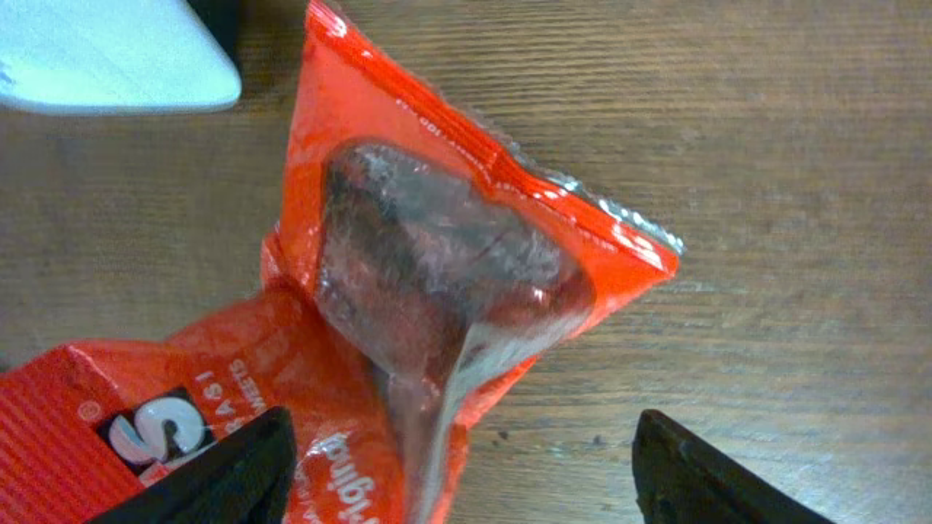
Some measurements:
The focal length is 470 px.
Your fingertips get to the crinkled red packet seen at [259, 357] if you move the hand 0.05 m to the left, 0.01 m up and 0.02 m forward.
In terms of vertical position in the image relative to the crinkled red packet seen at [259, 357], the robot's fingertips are further down.
